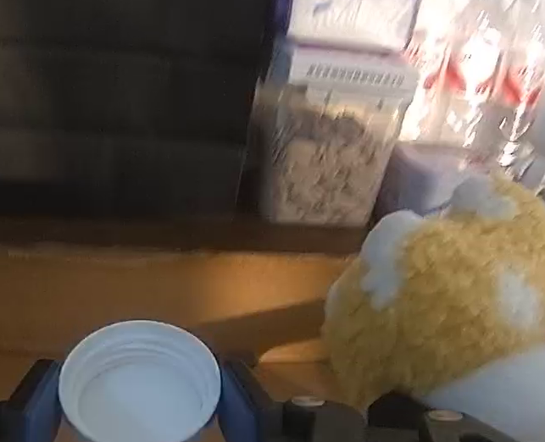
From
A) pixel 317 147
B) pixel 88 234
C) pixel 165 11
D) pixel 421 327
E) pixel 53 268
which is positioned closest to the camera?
pixel 421 327

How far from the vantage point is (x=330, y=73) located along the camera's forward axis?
42.4 centimetres

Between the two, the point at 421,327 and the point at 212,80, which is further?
the point at 212,80

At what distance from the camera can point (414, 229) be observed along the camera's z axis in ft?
0.536

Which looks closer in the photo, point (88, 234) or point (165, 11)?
point (165, 11)

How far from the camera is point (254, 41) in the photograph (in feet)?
1.417

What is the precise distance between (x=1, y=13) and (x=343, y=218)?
309 millimetres

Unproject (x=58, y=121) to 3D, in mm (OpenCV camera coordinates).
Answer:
(-150, -72, 429)

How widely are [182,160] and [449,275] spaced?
333 millimetres

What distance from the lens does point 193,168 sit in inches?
18.42

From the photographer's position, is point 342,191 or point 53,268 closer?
point 53,268

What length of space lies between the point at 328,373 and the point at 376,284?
0.205 metres

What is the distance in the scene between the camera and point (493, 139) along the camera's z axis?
0.619 m

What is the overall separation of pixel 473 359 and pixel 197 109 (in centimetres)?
33.6

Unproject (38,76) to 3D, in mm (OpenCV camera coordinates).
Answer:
(-160, -102, 412)

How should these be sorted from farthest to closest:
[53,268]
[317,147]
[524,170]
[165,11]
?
[524,170], [317,147], [165,11], [53,268]

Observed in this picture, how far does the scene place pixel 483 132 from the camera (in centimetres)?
61.3

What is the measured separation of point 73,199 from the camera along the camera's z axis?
0.455 meters

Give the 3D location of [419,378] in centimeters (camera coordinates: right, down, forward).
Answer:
(3.8, 3.8, 15.2)

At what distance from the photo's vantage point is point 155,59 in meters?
0.426

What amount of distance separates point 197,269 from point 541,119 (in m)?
0.464

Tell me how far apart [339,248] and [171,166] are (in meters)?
0.144

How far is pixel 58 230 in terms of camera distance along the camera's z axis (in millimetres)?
441
